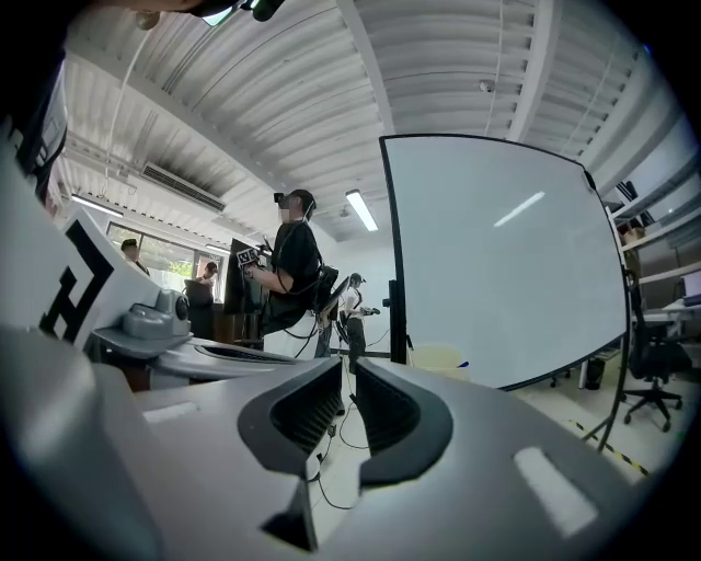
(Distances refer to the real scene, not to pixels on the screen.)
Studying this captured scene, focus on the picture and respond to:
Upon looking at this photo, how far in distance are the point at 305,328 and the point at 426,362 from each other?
605 millimetres

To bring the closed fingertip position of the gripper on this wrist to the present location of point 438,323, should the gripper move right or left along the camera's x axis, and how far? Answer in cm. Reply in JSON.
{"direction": "right", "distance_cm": 23.6}

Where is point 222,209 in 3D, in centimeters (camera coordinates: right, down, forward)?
(-205.2, -111.1, 219.9)

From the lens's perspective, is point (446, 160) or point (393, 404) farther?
point (446, 160)

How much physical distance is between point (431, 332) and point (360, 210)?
2.244 meters

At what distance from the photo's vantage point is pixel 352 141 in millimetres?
1616

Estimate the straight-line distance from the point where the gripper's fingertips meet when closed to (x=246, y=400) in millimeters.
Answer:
69

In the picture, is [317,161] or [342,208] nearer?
[317,161]

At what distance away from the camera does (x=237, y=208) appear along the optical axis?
2676 millimetres

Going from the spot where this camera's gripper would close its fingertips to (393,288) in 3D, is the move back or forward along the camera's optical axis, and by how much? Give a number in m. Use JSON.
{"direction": "forward", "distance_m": 0.311}

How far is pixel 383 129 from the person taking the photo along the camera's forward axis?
4.754 ft

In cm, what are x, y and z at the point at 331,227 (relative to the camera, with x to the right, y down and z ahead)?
(-38.3, -111.3, 353.4)

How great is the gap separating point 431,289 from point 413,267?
0.242 feet

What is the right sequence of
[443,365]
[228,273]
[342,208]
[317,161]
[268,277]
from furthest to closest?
[342,208]
[317,161]
[228,273]
[268,277]
[443,365]

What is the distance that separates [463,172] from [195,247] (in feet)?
17.899

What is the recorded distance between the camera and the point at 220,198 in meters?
2.311

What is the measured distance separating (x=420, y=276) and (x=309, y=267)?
521 millimetres

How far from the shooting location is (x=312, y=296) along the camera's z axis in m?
0.788

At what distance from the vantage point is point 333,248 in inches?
155.19

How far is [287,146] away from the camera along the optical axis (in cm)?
160.0

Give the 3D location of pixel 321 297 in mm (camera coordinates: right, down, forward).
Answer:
(-137, 99, 818)

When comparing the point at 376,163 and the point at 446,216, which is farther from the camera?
the point at 376,163

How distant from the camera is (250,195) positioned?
2384 mm

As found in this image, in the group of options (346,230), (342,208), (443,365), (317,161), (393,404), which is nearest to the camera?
(393,404)

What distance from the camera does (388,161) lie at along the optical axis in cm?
50.5

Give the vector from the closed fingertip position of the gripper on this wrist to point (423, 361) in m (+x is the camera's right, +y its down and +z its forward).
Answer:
(0.157, 0.115, 0.189)

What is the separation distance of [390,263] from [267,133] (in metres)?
3.128
